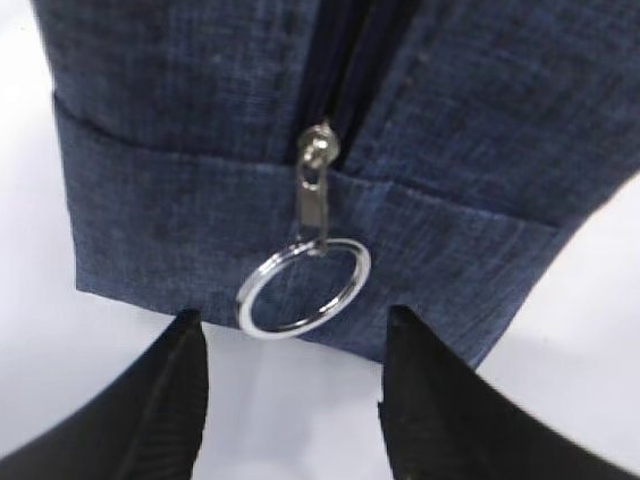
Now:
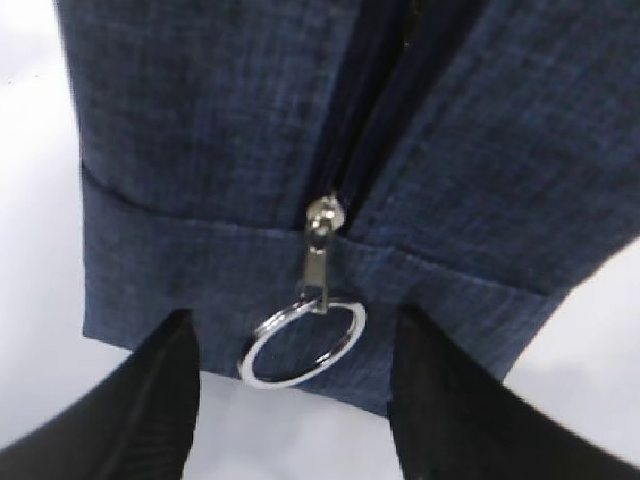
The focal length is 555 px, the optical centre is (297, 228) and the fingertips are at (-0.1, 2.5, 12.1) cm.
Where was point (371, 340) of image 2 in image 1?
[373, 286]
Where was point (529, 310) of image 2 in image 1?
[539, 244]
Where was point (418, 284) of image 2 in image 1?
[421, 221]
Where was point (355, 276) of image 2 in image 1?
[354, 214]
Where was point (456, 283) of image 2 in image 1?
[462, 218]
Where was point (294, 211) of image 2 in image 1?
[284, 142]
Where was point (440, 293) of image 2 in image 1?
[445, 231]
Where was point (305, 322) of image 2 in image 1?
[303, 265]
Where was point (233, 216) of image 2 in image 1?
[218, 148]
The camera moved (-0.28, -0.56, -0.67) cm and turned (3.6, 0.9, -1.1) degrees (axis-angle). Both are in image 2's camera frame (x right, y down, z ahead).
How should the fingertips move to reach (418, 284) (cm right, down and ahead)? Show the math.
Same point in image 1: (421, 221)
Lens distortion: small
Corrected for the turn = (421, 221) rotated by (-3.6, -0.9, 1.1) degrees = (412, 258)
Disparity in y = 258 - 284 = -26 px
Pixels from centre = 258 - 228 = 30 px
Depth = (focal length · move down - pixels from centre · move ahead) / disparity = (555 · (-0.56) - 30 · (-0.67)) / (-26) = (-310.8 - (-20.1)) / (-26) = -290.7 / (-26) = 11.2 cm
Right of the camera = (x - centre x) · depth / focal length = (418 - 297) · 11.2 / 555 = 2.4 cm
Down from the camera = (y - centre y) · depth / focal length = (284 - 228) · 11.2 / 555 = 1.1 cm
From the fingertips = (right, down, depth) - fingertips = (2.4, 1.1, 11.2) - (-0.1, 2.5, 12.1) = (2.5, -1.4, -0.9) cm
Between the fingers? maybe
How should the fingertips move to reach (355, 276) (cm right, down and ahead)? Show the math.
Same point in image 1: (354, 214)
Lens distortion: small
Corrected for the turn = (354, 214) rotated by (-3.6, -0.9, 1.1) degrees = (345, 250)
Disparity in y = 250 - 276 = -26 px
Pixels from centre = 250 - 228 = 22 px
Depth = (focal length · move down - pixels from centre · move ahead) / disparity = (555 · (-0.56) - 22 · (-0.67)) / (-26) = (-310.8 - (-14.74)) / (-26) = -296.06 / (-26) = 11.4 cm
Right of the camera = (x - centre x) · depth / focal length = (355 - 297) · 11.4 / 555 = 1.2 cm
Down from the camera = (y - centre y) · depth / focal length = (276 - 228) · 11.4 / 555 = 1.0 cm
From the fingertips = (right, down, depth) - fingertips = (1.2, 1.0, 11.4) - (-0.1, 2.5, 12.1) = (1.3, -1.5, -0.7) cm
Between the fingers? maybe
